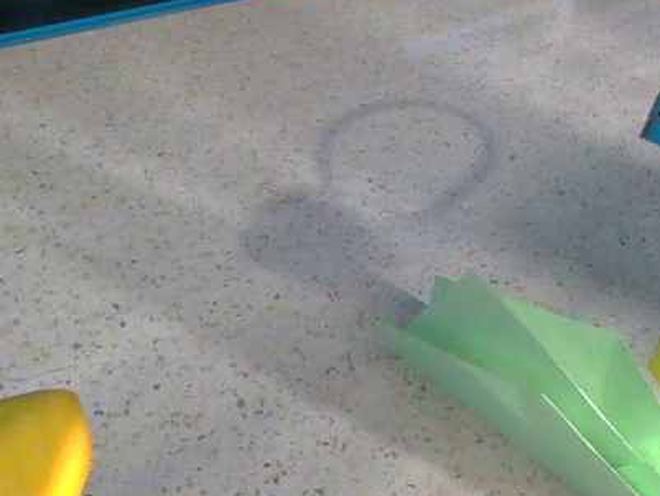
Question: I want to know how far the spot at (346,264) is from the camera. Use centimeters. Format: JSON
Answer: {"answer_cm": 36.4}

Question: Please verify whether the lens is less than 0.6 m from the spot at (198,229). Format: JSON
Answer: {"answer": true}

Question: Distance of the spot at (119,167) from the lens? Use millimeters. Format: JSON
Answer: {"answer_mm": 407}

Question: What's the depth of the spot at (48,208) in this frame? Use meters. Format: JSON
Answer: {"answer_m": 0.379}

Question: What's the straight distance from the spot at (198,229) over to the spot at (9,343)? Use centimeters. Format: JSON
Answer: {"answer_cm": 10.9}

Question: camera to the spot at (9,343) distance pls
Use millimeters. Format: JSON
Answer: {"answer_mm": 319}

